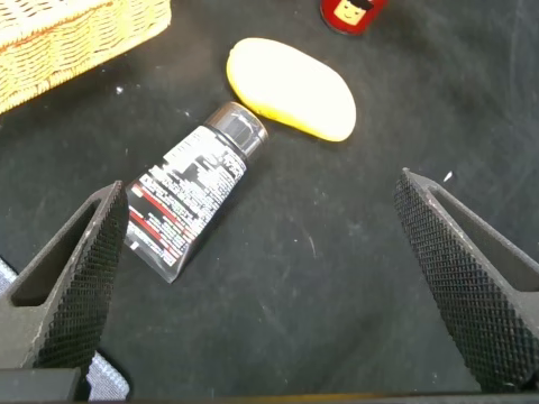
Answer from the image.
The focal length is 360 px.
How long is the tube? 13.0 centimeters.
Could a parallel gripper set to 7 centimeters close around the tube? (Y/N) Y.
